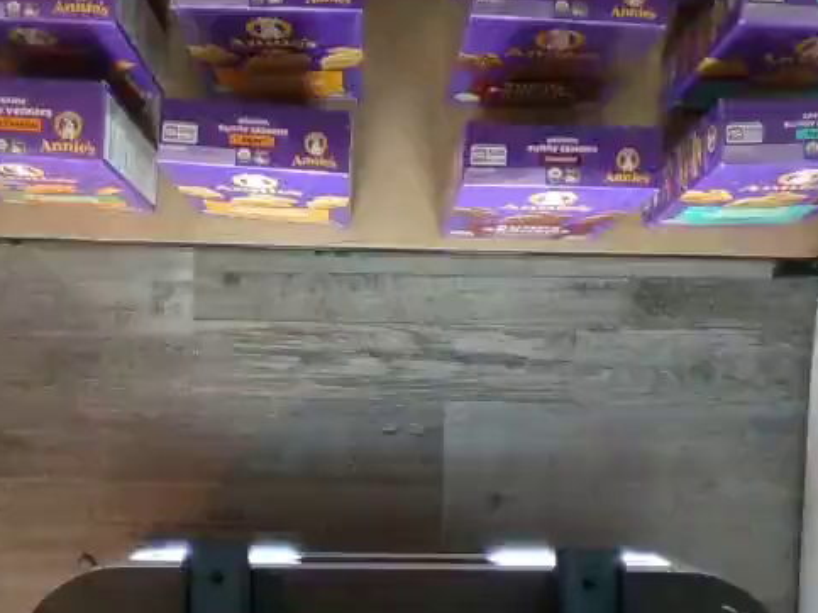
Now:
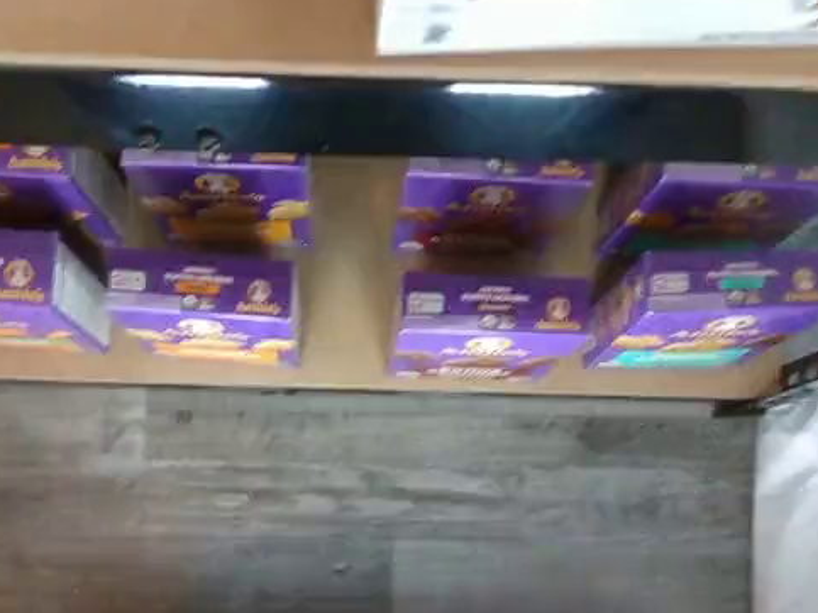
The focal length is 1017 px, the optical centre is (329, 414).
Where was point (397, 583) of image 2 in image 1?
[448, 443]
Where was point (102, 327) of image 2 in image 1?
[149, 184]
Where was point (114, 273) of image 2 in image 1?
[166, 125]
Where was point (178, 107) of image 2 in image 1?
out of view
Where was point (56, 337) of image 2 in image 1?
[104, 194]
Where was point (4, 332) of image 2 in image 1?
[52, 188]
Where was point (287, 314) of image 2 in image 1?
[344, 168]
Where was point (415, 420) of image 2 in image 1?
[467, 281]
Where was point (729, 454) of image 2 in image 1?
[788, 316]
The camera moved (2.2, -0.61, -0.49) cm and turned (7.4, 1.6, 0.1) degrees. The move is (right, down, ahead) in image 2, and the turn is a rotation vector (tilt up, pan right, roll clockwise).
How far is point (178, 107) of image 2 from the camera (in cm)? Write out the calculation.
In image 1: out of view, so can't triangulate
Depth by eye ~ 32.9 cm
